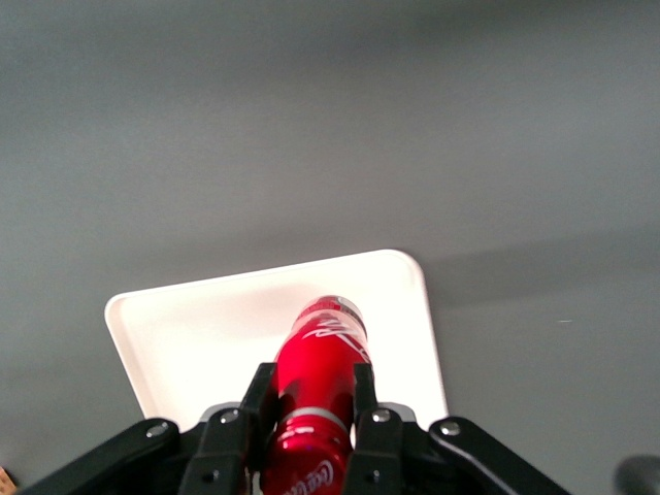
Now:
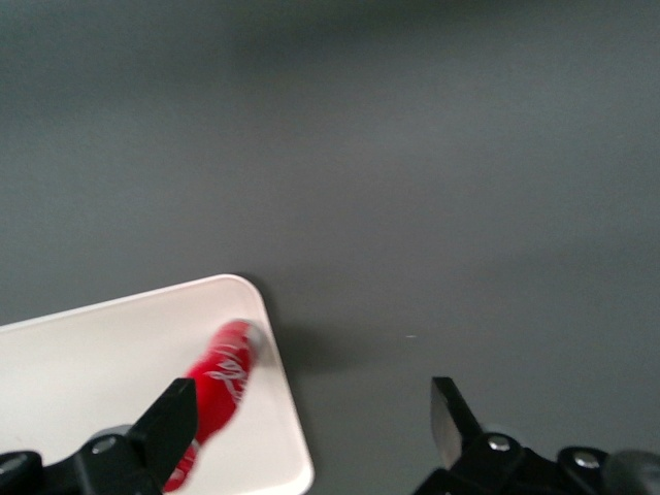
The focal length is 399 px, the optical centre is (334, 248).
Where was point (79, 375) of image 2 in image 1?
[243, 333]
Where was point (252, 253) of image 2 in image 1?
[415, 231]
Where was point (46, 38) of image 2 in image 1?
[237, 17]
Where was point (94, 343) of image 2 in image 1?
[258, 306]
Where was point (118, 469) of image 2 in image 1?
on the gripper
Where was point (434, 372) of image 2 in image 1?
[585, 358]
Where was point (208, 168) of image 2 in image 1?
[381, 146]
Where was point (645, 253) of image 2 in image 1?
out of view
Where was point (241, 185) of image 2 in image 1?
[412, 163]
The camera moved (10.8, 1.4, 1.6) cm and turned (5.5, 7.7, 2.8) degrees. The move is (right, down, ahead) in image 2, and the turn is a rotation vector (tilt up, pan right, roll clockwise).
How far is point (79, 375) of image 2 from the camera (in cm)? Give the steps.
Same point in image 1: (243, 333)
Lens distortion: small
Without the rotation = (243, 333) rotated by (-5.5, -7.7, -2.8) degrees = (187, 385)
Shift in x = 187 - 79 = 108 px
Pixels from centre = 187 - 334 = -147 px
Depth = (focal length * move right - pixels from centre * move ahead) / shift = (399 * 10.8 - (-147) * 1.6) / 108 = (4309.2 - (-235.2)) / 108 = 4544.4 / 108 = 42.1 cm
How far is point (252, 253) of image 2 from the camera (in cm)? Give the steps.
Same point in image 1: (415, 231)
Lens distortion: small
Without the rotation = (415, 231) rotated by (-5.5, -7.7, -2.8) degrees = (360, 267)
Shift in x = 360 - 252 = 108 px
Pixels from centre = 360 - 334 = 26 px
Depth = (focal length * move right - pixels from centre * move ahead) / shift = (399 * 10.8 - 26 * 1.6) / 108 = (4309.2 - 41.6) / 108 = 4267.6 / 108 = 39.5 cm
